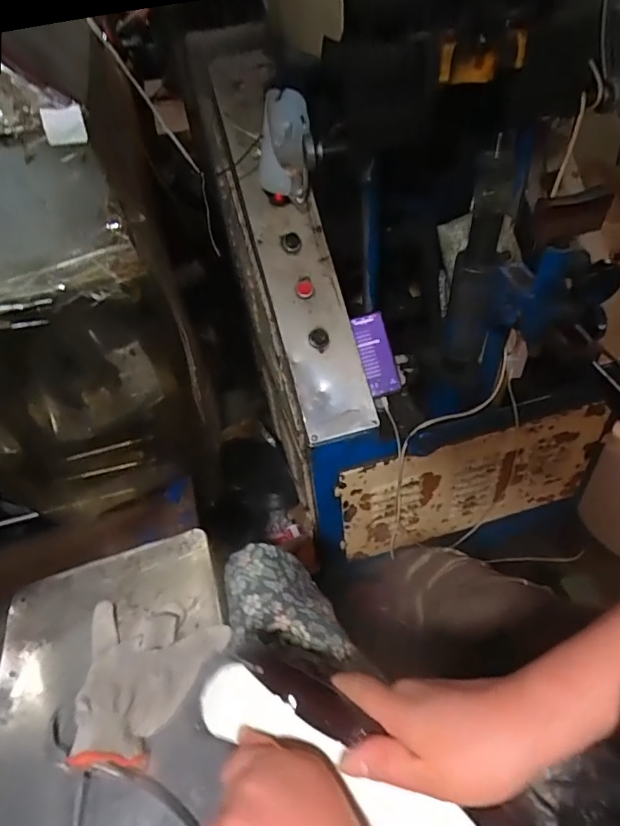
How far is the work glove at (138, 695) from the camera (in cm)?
47.8
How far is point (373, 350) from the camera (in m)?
0.949
